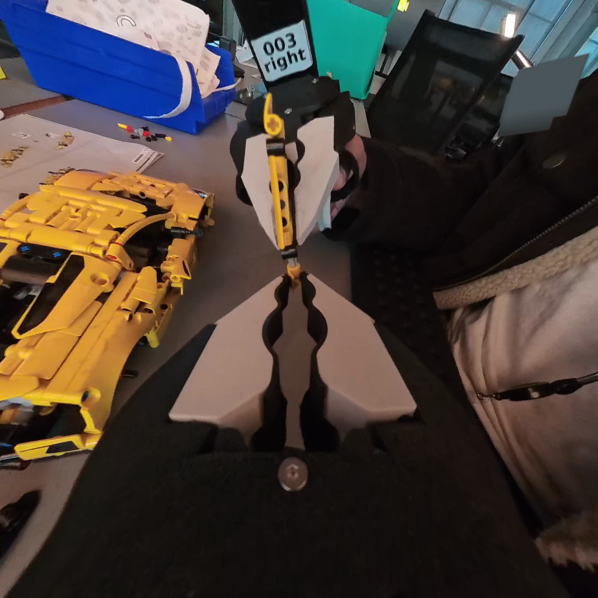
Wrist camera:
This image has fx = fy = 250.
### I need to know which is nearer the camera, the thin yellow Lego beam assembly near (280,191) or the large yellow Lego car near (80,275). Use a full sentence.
Looking at the thin yellow Lego beam assembly near (280,191) and the large yellow Lego car near (80,275), the camera sits closer to the thin yellow Lego beam assembly.

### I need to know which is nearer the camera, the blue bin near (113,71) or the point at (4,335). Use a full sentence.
Looking at the blue bin near (113,71) and the point at (4,335), the camera sits closer to the point at (4,335).

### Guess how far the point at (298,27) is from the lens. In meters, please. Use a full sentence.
The z-distance from the camera to the point at (298,27) is 0.170 m.

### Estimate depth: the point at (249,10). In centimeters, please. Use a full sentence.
The distance from the camera to the point at (249,10) is 15.9 cm.

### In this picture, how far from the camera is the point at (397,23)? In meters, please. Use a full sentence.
The z-distance from the camera to the point at (397,23) is 4.476 m.

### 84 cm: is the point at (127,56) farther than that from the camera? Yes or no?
No

